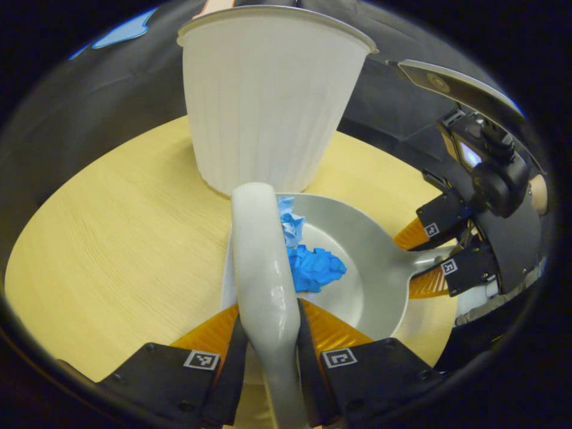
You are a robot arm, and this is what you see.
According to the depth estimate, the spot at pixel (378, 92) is 0.406 meters from the camera.
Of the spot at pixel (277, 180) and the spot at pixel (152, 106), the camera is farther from the spot at pixel (152, 106).
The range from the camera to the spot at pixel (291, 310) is 0.104 meters.
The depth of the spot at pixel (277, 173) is 0.225 meters.
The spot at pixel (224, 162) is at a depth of 0.213 meters.
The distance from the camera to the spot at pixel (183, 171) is 0.280 meters.
